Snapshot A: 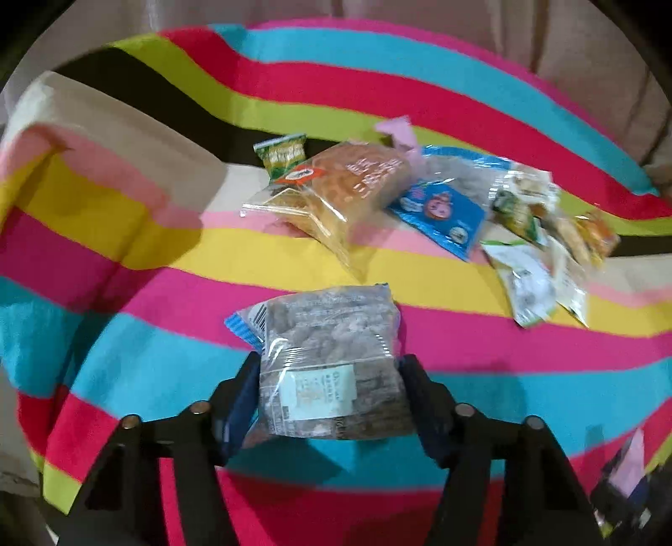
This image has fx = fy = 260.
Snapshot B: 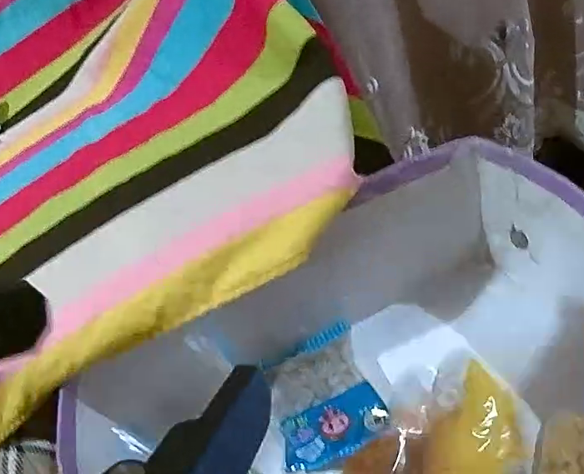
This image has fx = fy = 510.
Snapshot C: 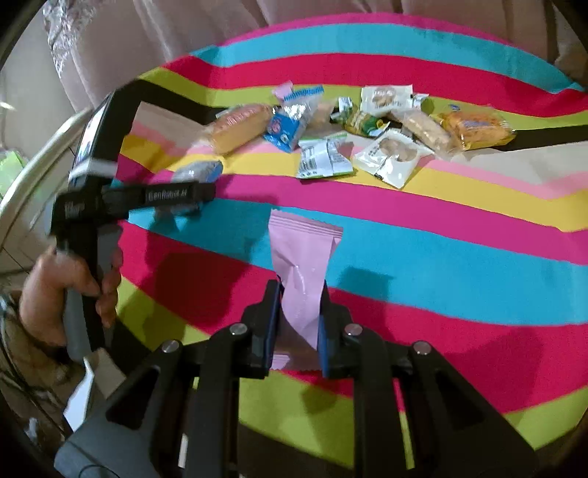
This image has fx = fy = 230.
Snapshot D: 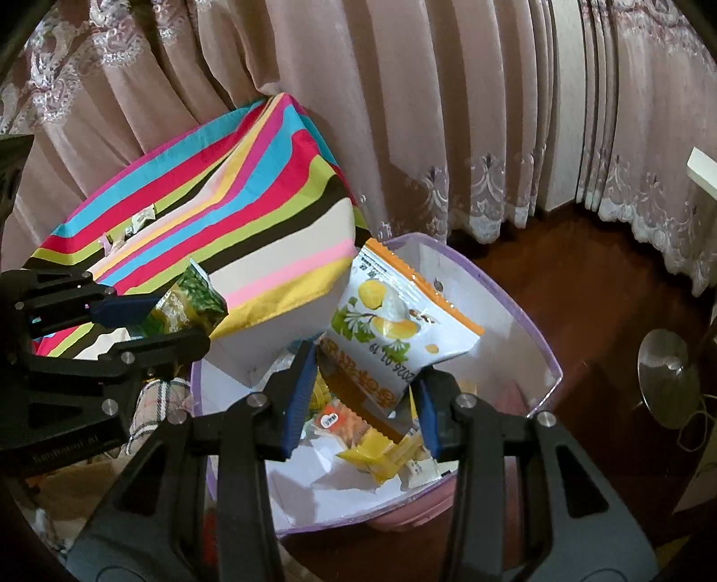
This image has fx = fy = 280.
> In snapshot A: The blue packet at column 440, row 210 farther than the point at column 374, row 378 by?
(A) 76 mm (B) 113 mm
A
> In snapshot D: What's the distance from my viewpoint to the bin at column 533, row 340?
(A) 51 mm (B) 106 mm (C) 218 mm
C
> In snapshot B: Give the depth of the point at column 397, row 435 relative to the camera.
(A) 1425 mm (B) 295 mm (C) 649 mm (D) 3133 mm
B
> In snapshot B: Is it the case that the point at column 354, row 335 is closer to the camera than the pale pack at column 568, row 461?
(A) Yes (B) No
B
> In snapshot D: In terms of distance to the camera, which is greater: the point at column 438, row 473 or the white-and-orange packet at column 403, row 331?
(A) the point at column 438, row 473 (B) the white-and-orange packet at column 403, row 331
A
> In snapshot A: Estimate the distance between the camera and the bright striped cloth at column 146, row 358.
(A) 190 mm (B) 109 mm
B
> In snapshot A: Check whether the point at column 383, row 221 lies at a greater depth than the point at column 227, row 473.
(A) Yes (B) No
A
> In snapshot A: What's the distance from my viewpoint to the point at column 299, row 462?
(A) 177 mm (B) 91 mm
B
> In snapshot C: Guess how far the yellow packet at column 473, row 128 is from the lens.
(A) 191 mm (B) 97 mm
A
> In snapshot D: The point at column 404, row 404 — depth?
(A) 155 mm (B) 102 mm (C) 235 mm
B
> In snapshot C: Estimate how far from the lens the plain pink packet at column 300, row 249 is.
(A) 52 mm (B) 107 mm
B
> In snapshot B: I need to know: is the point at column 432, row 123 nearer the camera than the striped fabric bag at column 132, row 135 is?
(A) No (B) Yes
A
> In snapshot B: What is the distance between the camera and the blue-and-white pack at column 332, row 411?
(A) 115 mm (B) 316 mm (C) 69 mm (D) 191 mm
B
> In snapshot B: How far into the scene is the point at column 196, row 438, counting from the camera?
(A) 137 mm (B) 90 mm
B
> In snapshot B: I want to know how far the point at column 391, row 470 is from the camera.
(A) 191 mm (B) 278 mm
B
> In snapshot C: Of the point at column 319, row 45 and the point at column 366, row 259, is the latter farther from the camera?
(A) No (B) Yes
A
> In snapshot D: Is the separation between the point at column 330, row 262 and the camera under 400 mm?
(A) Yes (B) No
A
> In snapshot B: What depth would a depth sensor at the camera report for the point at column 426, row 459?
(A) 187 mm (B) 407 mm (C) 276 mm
C
